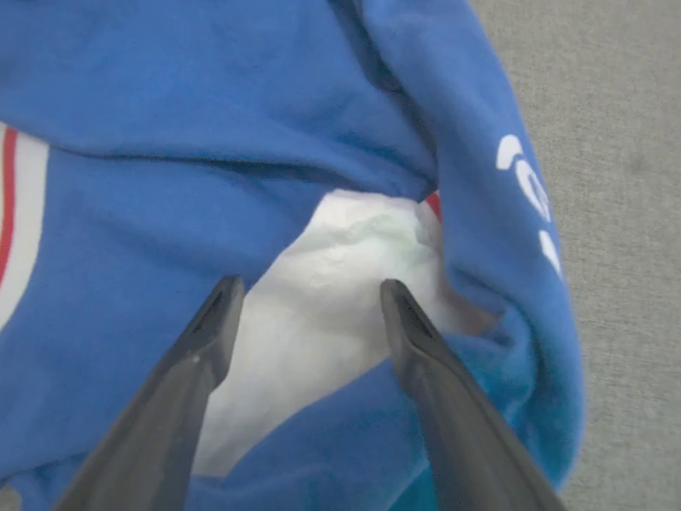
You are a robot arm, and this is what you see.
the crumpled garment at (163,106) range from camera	11.7 cm
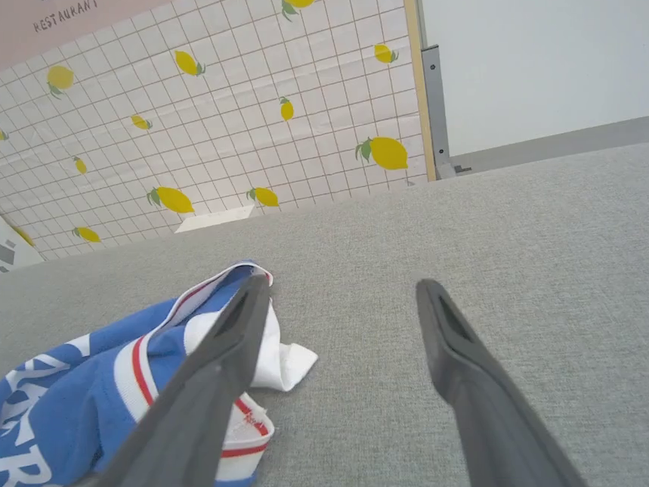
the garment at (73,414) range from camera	20.6 cm
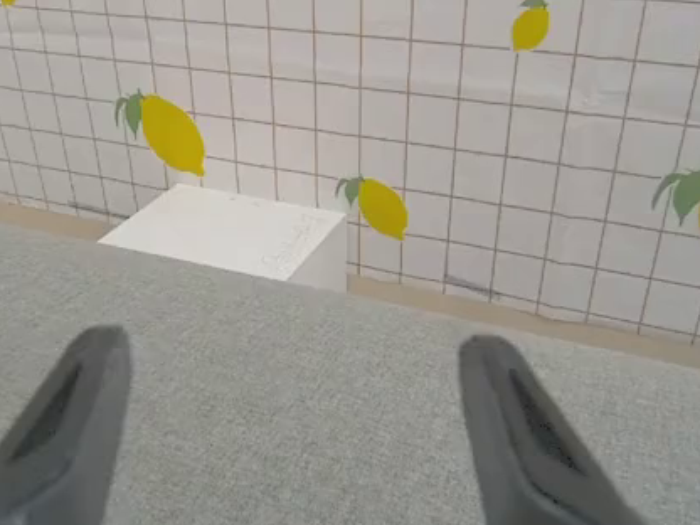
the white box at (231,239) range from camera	85.0 cm
